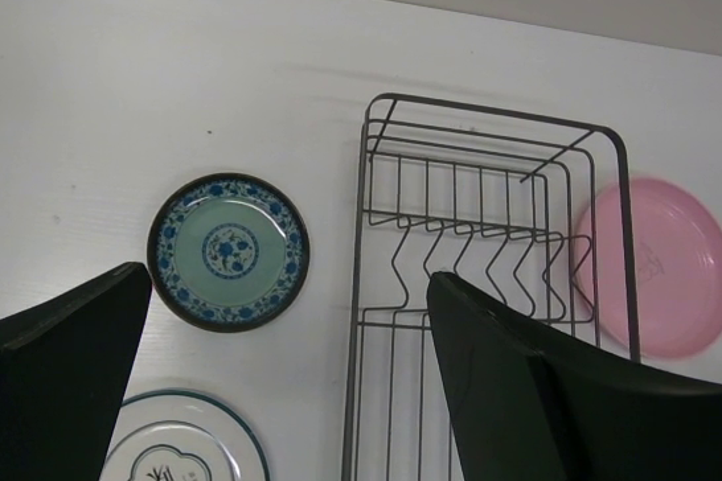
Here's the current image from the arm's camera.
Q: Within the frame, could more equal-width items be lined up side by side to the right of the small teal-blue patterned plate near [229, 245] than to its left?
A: yes
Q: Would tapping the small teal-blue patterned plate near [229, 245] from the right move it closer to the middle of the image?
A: no
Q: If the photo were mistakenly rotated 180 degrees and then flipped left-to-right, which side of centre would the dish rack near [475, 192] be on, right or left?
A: right
